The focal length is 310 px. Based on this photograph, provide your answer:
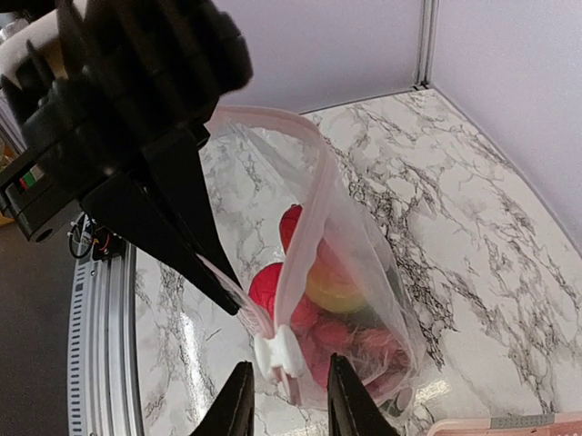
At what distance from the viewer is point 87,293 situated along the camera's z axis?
453 millimetres

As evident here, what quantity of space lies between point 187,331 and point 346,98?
0.624m

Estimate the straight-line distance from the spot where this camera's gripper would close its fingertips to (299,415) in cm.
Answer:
28.5

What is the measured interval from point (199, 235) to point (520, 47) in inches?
24.19

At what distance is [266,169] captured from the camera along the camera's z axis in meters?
0.566

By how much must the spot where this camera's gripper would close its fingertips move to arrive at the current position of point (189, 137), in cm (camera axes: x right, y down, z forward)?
(-3.5, -8.0, 1.4)

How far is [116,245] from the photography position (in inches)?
19.60

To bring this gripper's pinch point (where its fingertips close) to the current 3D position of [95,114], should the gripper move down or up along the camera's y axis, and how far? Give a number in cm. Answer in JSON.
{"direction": "up", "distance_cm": 6.5}

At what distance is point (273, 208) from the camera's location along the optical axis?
0.508m

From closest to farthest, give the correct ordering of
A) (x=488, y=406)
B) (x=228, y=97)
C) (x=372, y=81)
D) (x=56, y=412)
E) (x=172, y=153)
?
(x=172, y=153) → (x=488, y=406) → (x=56, y=412) → (x=228, y=97) → (x=372, y=81)

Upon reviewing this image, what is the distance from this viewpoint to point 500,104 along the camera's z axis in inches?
19.65

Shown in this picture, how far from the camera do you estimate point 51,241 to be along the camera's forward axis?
54.3cm

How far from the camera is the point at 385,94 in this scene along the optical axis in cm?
74.2

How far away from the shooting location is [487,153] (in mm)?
514

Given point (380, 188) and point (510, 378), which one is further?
point (380, 188)

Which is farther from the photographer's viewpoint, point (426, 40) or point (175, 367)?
point (426, 40)

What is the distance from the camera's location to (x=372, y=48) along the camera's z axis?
641 millimetres

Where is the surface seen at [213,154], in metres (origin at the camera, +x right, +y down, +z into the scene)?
(-0.142, -0.123, 0.617)

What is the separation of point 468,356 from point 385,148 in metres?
0.387

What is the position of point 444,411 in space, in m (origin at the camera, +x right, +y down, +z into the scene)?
(0.188, 0.230, 0.284)

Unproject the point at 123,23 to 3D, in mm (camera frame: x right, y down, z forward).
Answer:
(-21, -25, 32)

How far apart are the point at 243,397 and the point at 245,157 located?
55.3 centimetres

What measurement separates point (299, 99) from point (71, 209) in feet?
2.200

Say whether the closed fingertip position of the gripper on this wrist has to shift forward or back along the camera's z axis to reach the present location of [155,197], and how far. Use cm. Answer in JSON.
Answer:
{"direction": "forward", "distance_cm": 2.1}

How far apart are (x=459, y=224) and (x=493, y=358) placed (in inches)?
8.25

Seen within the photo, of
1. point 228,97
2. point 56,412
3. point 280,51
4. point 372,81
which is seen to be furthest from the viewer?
point 372,81

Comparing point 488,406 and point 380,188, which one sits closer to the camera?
point 488,406
